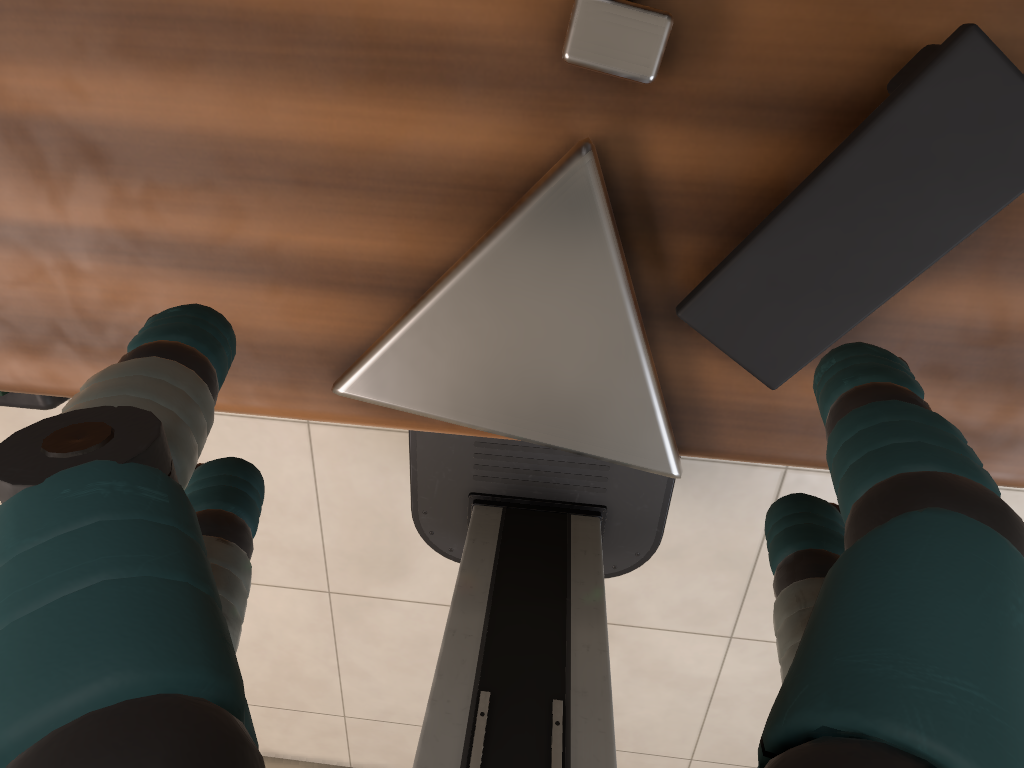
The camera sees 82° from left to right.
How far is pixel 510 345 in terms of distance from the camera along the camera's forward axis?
25.5 cm

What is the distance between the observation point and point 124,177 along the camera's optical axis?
0.252m

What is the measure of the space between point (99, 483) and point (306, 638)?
171.9cm

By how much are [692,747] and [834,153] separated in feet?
6.011

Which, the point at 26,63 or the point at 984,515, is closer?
the point at 984,515

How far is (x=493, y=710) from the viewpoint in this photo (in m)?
0.652

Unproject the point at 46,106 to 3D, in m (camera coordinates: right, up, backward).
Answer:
(-0.193, 0.115, -0.242)

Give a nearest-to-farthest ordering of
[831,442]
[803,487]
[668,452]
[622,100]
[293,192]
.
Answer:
1. [831,442]
2. [622,100]
3. [293,192]
4. [668,452]
5. [803,487]

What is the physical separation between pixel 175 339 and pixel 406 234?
16.1cm

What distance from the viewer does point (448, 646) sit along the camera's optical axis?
0.723 meters

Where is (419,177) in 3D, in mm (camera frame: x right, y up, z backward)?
(-38, 85, -241)

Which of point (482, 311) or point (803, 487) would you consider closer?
point (482, 311)

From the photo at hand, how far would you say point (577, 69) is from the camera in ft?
0.715

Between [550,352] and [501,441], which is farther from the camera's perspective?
[501,441]

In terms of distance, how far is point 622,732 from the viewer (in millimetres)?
1619

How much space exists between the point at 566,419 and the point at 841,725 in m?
0.225

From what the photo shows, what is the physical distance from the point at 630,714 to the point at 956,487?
5.808 ft

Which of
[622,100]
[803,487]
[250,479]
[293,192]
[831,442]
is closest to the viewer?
[831,442]

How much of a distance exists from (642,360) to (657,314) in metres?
0.022

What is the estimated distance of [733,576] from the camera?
133.0cm

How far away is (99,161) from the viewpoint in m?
0.250

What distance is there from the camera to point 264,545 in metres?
1.421

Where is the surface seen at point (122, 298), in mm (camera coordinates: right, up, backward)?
(-186, 41, -279)
